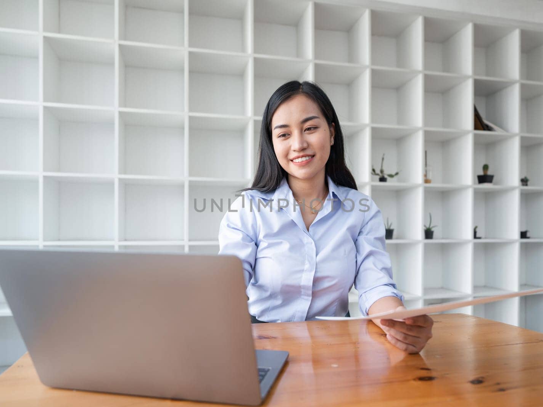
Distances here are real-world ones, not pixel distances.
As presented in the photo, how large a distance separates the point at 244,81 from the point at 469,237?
201cm

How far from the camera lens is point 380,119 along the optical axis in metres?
2.95

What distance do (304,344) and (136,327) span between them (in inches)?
16.9

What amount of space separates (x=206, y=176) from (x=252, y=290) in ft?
4.94

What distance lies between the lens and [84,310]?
519 mm

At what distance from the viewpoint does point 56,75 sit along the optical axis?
2396mm

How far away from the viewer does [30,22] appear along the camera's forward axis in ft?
8.04

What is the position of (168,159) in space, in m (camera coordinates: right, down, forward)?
(-0.73, -0.31, 2.65)

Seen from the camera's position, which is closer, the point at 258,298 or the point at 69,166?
the point at 258,298

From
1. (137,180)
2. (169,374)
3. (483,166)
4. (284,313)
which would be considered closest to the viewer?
(169,374)

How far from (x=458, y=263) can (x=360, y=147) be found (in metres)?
1.19

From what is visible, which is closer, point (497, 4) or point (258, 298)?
point (258, 298)

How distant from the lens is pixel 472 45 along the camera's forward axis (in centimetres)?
268

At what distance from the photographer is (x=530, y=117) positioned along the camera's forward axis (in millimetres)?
3132

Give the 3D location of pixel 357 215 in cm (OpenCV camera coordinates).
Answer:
(32, 5, 137)

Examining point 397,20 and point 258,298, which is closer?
point 258,298

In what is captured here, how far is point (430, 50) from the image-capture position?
303 cm

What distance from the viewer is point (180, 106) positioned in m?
2.66

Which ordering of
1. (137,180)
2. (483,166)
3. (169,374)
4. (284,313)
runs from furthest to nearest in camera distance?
(483,166) > (137,180) > (284,313) > (169,374)

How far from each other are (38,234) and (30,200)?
0.80 feet

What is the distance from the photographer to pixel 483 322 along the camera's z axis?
1.03 meters

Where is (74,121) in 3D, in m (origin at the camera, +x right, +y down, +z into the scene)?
(-1.30, -0.55, 2.48)

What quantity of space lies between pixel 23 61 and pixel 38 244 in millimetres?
1207
